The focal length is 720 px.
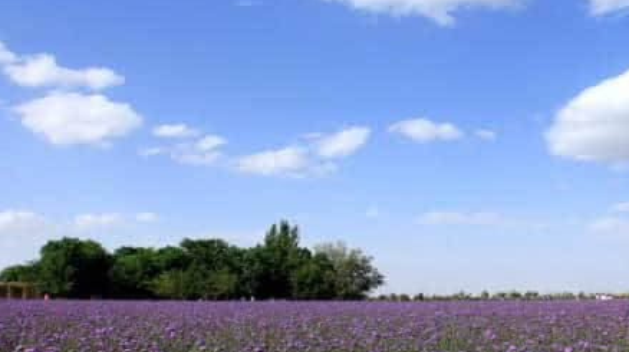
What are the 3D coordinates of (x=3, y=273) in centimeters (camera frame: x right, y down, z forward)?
(-3054, 962, 7103)

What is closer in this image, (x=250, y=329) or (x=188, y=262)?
(x=250, y=329)

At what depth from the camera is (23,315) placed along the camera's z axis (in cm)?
1094

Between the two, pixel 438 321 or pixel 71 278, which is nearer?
pixel 438 321

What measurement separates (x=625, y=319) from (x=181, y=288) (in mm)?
24711

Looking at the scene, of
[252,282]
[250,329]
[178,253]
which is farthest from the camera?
[178,253]

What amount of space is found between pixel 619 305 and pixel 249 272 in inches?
934

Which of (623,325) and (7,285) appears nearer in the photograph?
(623,325)

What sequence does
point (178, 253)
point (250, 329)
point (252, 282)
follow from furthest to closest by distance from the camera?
1. point (178, 253)
2. point (252, 282)
3. point (250, 329)

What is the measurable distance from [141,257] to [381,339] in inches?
1623

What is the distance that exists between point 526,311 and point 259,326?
6.13 metres

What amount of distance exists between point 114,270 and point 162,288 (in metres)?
8.74

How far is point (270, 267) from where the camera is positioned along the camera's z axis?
37881mm

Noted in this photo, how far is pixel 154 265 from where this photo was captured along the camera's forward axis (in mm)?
45947

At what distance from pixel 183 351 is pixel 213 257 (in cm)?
3308

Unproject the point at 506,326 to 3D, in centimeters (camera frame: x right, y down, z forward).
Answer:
(245, 193, 915)

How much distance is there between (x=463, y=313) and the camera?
12344mm

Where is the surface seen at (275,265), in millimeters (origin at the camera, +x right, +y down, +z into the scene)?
(-2091, 4727, 38197)

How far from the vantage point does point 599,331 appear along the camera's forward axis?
8505 millimetres

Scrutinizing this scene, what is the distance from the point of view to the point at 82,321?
987 centimetres

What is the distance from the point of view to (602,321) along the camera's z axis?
10148 mm

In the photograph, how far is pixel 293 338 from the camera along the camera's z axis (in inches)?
303

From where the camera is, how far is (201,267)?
115 feet
